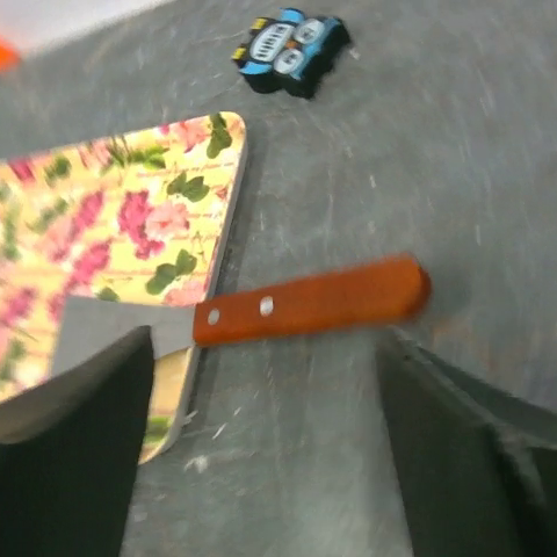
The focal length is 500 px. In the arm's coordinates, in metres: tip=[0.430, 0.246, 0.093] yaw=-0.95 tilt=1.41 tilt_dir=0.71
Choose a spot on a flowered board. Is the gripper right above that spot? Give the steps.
Flowered board: at (93, 217)
Going straight down, the gripper lands at: (361, 402)
Offset right in the image: about -0.170 m
Offset up in the image: about 0.141 m
Image right, in the arm's axes = (cos(yaw), sin(yaw)) = (cos(-0.95), sin(-0.95)) = (0.582, -0.813)
Image up, in the arm's axes = (-sin(yaw), cos(yaw)) = (0.813, 0.582)
Move = offset right * image right + offset up * image up = -0.170 * (0.582, -0.813) + 0.141 * (0.813, 0.582) = (0.016, 0.220) m
Target = tip + move = (0.430, 0.246) + (0.016, 0.220) = (0.446, 0.466) m
Distance to move = sqrt(0.016^2 + 0.220^2) = 0.221 m
Lined up (within 0.02 m)? 0.221 >= 0.02, so no
